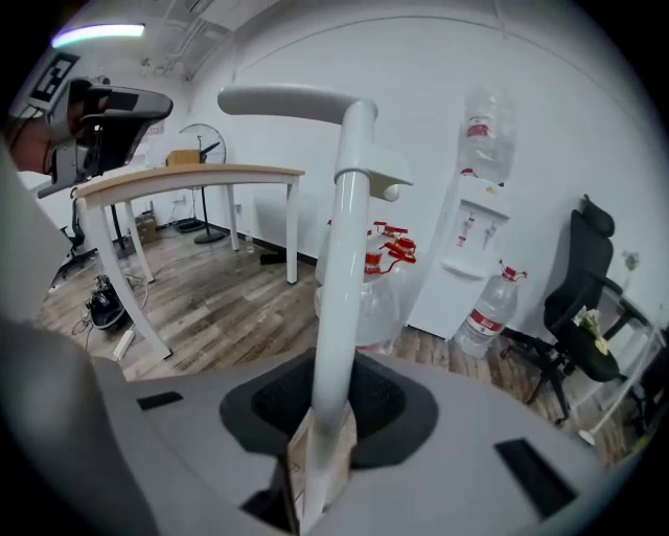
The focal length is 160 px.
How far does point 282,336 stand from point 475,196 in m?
1.065

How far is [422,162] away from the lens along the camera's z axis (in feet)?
2.383

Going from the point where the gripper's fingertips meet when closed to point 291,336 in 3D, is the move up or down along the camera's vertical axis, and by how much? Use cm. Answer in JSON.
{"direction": "down", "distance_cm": 26.5}

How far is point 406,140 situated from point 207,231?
230.4cm

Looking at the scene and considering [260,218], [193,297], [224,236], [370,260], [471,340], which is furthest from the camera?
[224,236]

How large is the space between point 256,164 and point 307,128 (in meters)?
0.643

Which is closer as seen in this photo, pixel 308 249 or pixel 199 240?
pixel 308 249

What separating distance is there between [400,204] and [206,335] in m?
1.299

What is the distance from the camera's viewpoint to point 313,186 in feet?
3.623

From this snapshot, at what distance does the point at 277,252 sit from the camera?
5.079ft

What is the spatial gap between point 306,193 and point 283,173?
467mm

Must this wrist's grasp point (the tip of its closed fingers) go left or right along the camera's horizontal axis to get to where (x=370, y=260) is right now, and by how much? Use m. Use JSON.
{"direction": "right", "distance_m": 0.099}

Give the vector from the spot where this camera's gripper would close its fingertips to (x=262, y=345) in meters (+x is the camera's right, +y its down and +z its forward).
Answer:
(-0.333, 0.290, 0.548)

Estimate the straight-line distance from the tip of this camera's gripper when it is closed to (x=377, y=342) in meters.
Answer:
0.417

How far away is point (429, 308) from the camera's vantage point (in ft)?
2.492

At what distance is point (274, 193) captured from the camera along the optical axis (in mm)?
1297

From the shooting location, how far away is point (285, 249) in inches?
58.62

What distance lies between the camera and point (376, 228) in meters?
0.901

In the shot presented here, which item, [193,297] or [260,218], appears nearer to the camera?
[193,297]

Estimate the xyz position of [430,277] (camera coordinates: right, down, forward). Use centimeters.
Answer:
(46.0, 2.9, 70.6)

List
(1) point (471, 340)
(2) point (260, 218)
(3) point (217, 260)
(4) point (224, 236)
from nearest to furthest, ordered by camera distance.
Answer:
(1) point (471, 340)
(3) point (217, 260)
(2) point (260, 218)
(4) point (224, 236)

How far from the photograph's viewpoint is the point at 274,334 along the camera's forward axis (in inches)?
28.53

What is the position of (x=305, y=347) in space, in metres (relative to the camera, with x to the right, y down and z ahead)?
(-0.142, 0.350, 0.689)

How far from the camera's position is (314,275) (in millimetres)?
1263

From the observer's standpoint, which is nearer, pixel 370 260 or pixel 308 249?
pixel 370 260

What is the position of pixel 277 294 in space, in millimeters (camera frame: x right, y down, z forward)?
(-386, 150, 995)

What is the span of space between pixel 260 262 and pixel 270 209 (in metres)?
0.512
